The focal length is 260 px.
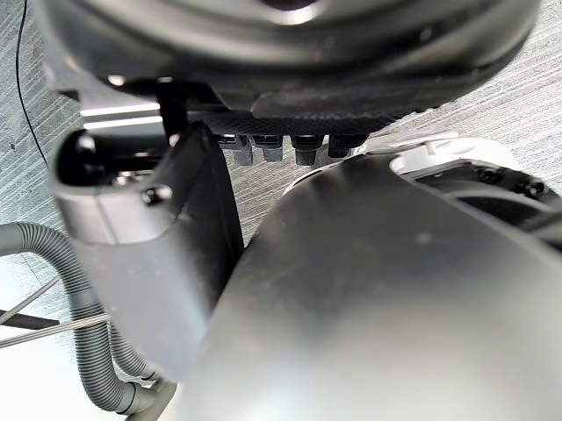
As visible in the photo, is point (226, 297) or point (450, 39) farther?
point (226, 297)

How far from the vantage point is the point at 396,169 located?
10.4 centimetres

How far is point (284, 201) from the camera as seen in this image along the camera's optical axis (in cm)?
9.2

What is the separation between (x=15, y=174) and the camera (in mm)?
840

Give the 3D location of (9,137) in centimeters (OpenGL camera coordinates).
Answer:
(-88.1, 24.3, -81.7)

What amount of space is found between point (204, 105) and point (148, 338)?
57 mm

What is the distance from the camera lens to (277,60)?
0.045m

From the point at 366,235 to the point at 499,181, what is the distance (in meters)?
0.073

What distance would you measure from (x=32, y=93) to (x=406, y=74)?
1.126 metres

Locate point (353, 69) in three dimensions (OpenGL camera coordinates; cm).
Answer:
(1.2, 2.6, -4.7)

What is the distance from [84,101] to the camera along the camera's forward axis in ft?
0.168

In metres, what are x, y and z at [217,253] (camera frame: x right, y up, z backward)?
(-0.017, -0.010, -0.066)

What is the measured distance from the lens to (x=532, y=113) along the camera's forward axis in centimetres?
54.9

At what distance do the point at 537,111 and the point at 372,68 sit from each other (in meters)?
0.740

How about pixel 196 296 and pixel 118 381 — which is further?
pixel 118 381

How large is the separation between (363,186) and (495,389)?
5.2 cm

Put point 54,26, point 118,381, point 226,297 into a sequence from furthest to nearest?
1. point 118,381
2. point 226,297
3. point 54,26

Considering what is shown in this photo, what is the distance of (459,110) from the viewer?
0.577m

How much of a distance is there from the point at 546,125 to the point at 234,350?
2.551 feet

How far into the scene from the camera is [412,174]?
103 mm

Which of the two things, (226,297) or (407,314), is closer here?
(407,314)

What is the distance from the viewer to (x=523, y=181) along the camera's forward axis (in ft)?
0.305

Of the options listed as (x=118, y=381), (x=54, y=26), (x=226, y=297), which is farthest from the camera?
(x=118, y=381)
